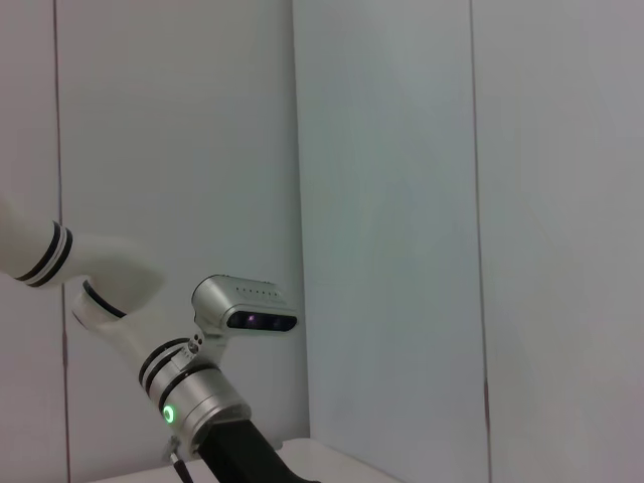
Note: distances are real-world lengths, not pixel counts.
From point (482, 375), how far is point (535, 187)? about 209 millimeters
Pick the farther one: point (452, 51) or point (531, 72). point (452, 51)
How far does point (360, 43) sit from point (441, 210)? about 284 millimeters
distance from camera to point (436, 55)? about 702 millimeters
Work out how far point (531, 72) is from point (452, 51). about 121 millimeters
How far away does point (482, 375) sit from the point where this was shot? about 654 millimeters
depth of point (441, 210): about 699 millimeters
